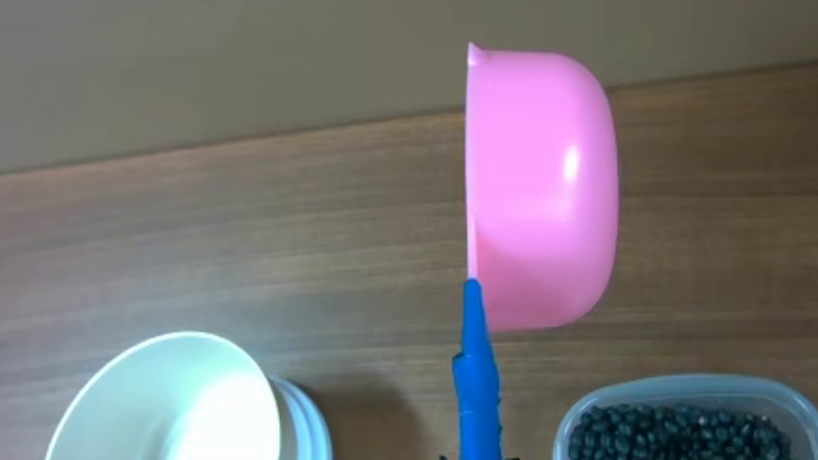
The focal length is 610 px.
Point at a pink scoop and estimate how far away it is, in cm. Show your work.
Location: (541, 153)
Endpoints: (466, 187), (616, 187)
Size in the image = 616 - 466 = 150 px
Actual size ≈ 3.4 cm
Depth = focal length × actual size / size in the image = 610 × 3.4 / 150 = 13.8 cm
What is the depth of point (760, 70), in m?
0.541
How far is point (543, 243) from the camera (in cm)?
13.3
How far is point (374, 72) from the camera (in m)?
0.540
